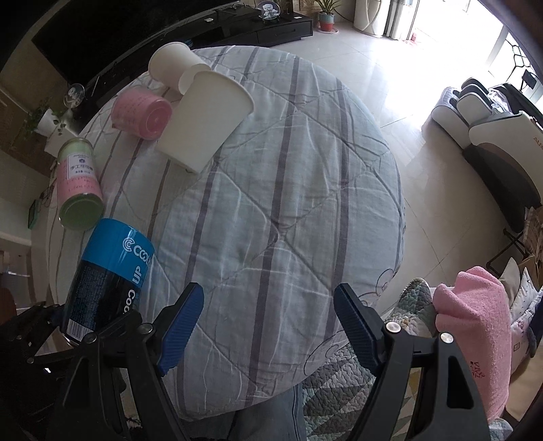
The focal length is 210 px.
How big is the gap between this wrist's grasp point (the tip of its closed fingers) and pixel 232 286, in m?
0.055

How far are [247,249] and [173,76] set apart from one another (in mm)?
241

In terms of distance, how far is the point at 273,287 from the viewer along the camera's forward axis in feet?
0.552

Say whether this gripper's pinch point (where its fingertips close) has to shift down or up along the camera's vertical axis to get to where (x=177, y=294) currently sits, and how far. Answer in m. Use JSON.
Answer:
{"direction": "down", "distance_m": 0.021}

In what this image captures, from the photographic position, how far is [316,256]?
0.170m

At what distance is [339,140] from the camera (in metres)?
0.190

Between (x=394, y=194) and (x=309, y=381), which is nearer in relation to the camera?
(x=394, y=194)

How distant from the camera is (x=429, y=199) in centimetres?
87.9

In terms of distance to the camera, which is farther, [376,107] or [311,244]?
[376,107]

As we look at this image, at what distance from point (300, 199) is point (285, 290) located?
0.079m

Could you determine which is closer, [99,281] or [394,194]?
[99,281]

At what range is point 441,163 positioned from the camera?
2.973 ft

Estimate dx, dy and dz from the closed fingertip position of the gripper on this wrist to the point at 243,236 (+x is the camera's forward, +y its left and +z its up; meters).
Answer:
(0.052, 0.022, 0.033)

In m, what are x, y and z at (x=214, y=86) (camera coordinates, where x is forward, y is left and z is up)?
(0.148, 0.047, 0.130)

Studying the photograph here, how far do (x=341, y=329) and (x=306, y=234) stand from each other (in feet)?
0.293

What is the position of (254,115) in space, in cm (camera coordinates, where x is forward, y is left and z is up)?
(20.8, 1.5, 13.1)

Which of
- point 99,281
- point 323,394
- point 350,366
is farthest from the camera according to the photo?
point 350,366

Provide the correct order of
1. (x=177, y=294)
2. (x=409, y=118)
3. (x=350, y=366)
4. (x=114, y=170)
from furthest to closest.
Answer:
(x=409, y=118) > (x=350, y=366) > (x=114, y=170) > (x=177, y=294)

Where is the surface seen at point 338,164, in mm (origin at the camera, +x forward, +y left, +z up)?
(184, -68, 65)

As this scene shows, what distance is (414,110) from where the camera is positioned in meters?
0.998

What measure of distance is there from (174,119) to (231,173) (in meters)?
0.080

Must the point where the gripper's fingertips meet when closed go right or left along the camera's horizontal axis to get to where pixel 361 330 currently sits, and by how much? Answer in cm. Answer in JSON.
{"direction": "right", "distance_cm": 4.0}

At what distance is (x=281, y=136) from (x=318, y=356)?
0.213 meters

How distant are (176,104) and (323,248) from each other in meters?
0.266

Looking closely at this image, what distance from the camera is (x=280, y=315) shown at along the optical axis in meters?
0.163

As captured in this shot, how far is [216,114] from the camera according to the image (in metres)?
0.158

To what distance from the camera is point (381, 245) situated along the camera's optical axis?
0.168m
